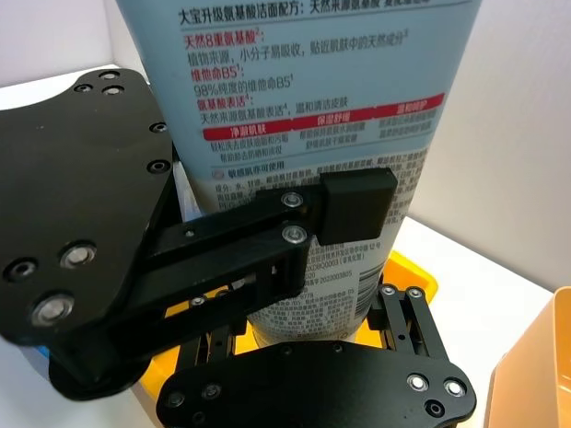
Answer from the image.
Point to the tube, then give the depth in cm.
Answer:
(311, 111), 8 cm
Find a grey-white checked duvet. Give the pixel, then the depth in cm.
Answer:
I can't find the grey-white checked duvet in this picture.
